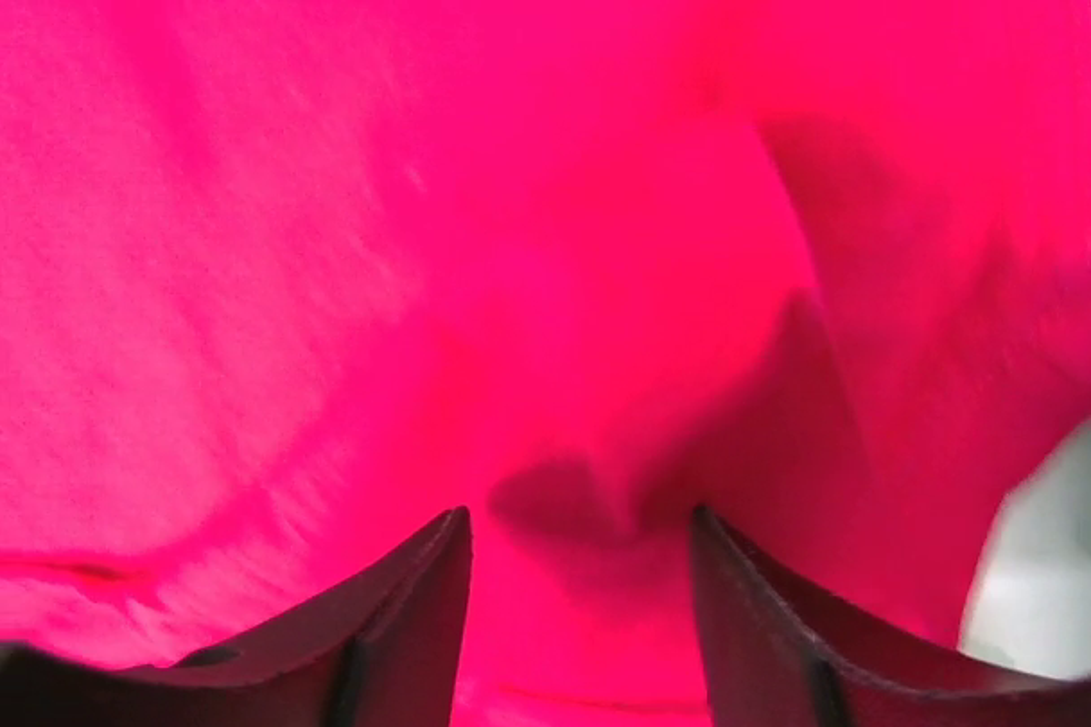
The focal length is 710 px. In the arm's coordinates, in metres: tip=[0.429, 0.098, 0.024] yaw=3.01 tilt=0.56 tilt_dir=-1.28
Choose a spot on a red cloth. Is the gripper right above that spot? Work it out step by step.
Red cloth: at (576, 270)
Where the gripper would land: (588, 509)
Offset right in the picture: about -0.002 m
Offset up in the picture: about 0.053 m
Picture right, in the arm's axes = (cos(yaw), sin(yaw)) = (cos(3.01), sin(3.01)) = (-0.991, 0.131)
Picture up, in the arm's axes = (-sin(yaw), cos(yaw)) = (-0.131, -0.991)
Move = offset right * picture right + offset up * picture up = -0.002 * (-0.991, 0.131) + 0.053 * (-0.131, -0.991) = (-0.005, -0.053) m
Target = tip + move = (0.429, 0.098) + (-0.005, -0.053) = (0.424, 0.045) m
Length of the move = sqrt((-0.005)^2 + (-0.053)^2) = 0.053 m
Lined up (within 0.02 m)? 0.053 >= 0.02, so no
